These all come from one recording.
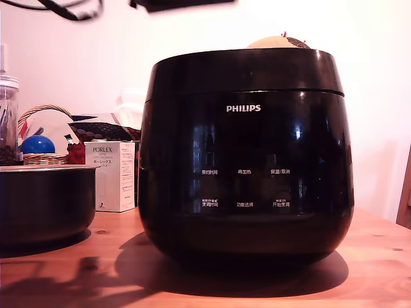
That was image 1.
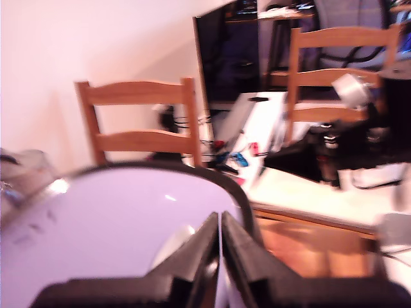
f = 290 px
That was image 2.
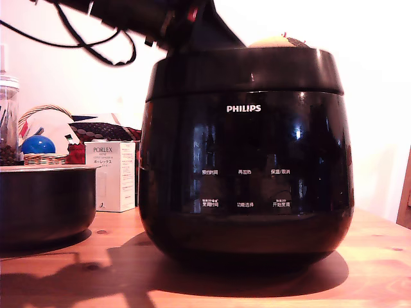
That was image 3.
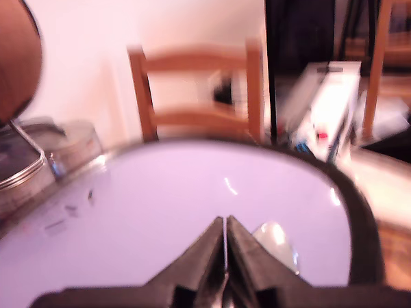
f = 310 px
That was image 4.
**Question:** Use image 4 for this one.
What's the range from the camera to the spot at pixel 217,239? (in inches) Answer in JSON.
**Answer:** {"result_in": 4.2}

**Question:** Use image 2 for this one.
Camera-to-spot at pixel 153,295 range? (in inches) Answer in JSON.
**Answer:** {"result_in": 2.1}

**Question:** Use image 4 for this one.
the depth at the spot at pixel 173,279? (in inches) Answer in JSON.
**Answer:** {"result_in": 3.3}

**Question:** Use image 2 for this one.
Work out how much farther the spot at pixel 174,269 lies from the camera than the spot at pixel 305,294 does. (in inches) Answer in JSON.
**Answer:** {"result_in": 1.2}

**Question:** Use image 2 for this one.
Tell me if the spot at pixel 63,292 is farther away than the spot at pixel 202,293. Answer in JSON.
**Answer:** {"result": false}

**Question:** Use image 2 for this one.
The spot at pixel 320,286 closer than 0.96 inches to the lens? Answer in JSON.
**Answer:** {"result": false}

